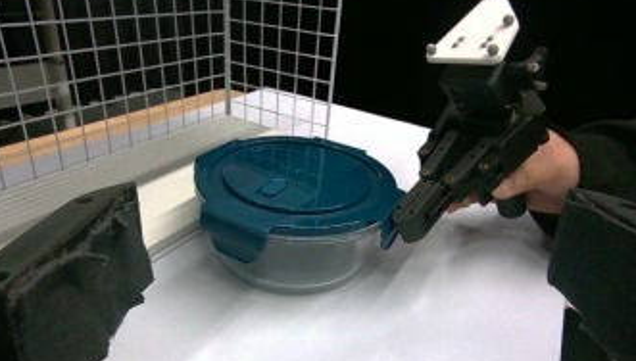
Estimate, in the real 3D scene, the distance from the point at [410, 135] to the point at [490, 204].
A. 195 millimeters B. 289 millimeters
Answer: A
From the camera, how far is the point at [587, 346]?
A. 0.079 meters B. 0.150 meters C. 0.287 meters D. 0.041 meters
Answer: A
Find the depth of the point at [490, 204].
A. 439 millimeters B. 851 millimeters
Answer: A
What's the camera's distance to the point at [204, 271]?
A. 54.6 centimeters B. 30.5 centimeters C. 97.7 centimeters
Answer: B
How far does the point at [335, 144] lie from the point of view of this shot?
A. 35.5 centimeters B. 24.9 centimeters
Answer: A
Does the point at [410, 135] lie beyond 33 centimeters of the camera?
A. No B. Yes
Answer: B
